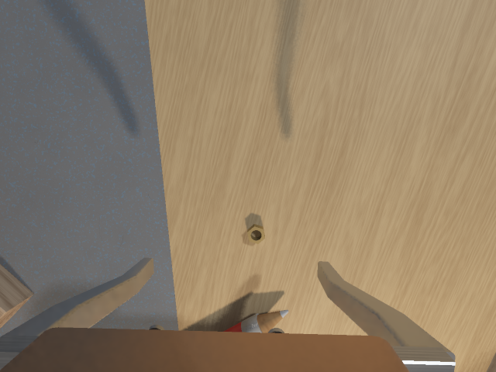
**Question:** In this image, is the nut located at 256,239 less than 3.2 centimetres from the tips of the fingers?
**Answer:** Nope.

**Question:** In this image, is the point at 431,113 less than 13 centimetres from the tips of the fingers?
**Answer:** Nope.

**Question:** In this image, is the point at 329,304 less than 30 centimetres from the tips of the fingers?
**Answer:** Yep.

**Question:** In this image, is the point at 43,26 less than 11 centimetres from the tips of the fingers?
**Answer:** Nope.

